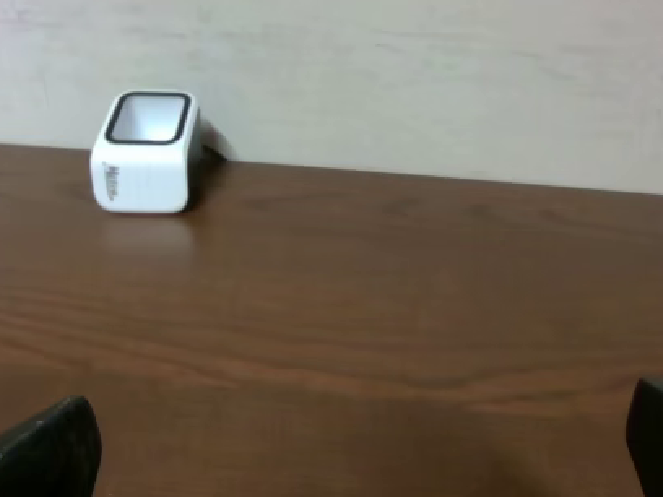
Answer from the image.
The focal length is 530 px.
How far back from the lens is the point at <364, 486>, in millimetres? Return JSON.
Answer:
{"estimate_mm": 267}
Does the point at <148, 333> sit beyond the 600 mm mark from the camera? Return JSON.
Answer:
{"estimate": false}
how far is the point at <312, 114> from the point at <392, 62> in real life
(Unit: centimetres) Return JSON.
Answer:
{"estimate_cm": 10.3}
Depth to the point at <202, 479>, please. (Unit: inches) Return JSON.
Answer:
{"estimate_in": 10.6}
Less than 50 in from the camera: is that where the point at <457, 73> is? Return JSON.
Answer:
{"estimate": true}
